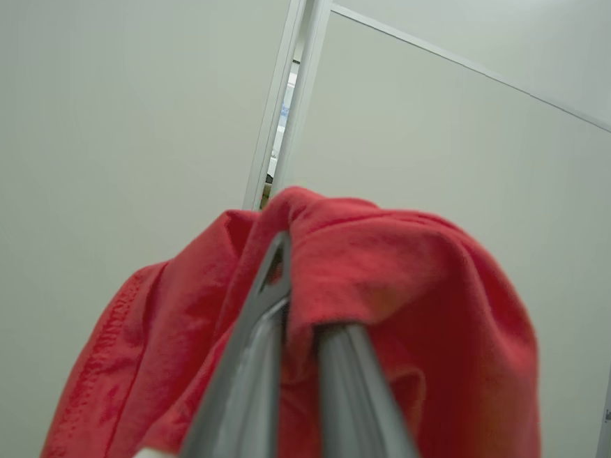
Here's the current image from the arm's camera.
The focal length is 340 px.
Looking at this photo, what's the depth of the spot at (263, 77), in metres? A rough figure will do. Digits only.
0.64
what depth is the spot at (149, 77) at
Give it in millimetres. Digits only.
571
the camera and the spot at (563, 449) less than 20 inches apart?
no
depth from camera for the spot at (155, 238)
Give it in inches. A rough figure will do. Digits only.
23
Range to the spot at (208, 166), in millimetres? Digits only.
604
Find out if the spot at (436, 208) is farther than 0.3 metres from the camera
yes
